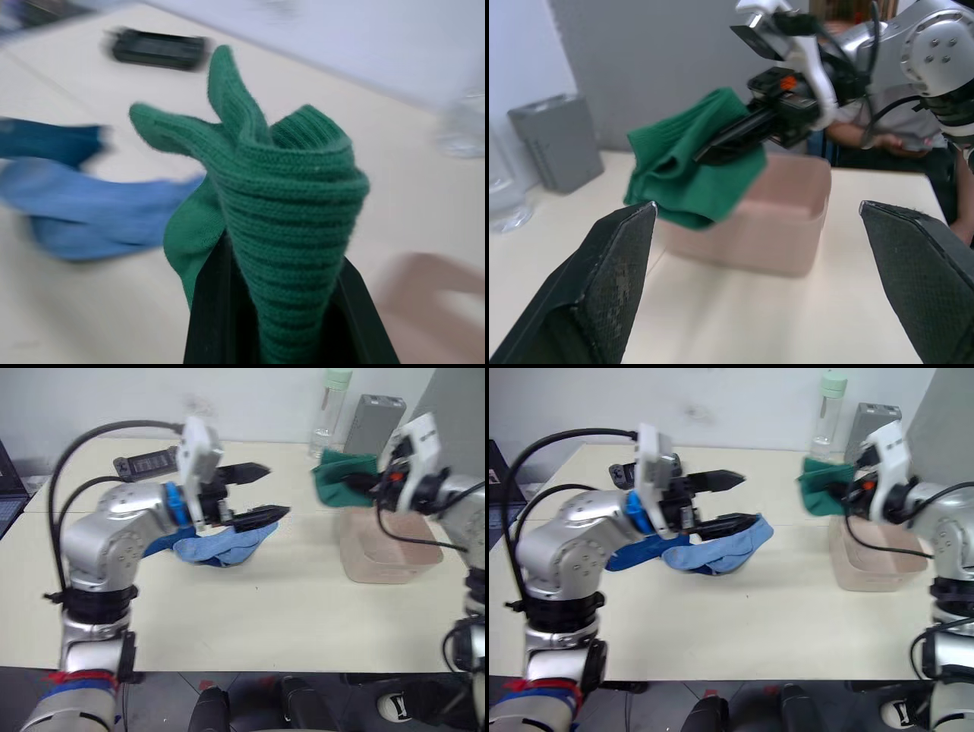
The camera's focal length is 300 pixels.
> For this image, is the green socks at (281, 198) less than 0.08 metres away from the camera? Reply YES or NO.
YES
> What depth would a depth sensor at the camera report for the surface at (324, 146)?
about 0.068 metres
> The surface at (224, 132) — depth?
about 0.069 metres
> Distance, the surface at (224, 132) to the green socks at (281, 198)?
about 0.025 metres
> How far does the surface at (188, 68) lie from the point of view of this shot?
about 0.609 metres
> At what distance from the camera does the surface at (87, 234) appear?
about 0.318 metres
